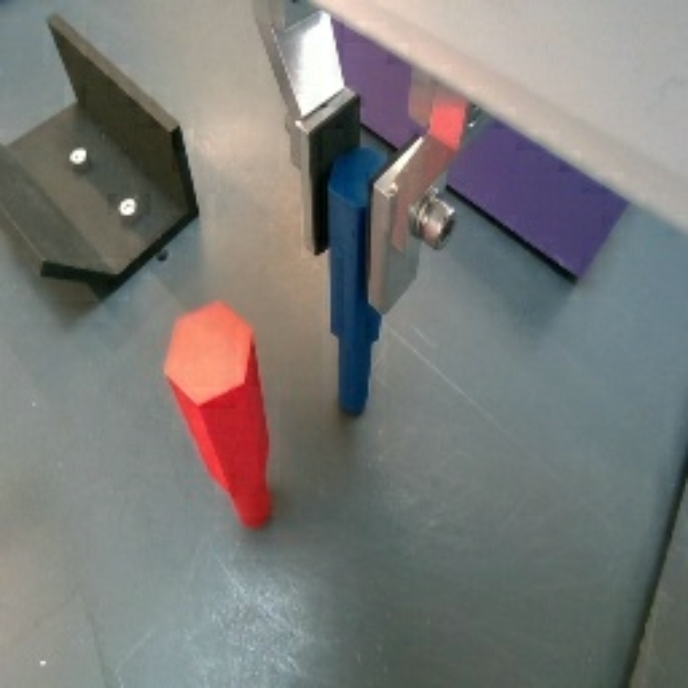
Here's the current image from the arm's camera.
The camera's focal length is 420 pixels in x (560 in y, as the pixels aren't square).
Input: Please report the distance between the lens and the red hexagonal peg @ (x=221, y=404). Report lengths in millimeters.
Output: 103
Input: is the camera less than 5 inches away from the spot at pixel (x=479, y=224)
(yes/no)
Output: no
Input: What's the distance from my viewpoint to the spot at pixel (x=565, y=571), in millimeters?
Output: 183
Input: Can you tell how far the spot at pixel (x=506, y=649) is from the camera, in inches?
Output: 7
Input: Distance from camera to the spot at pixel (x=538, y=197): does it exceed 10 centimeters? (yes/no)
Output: yes
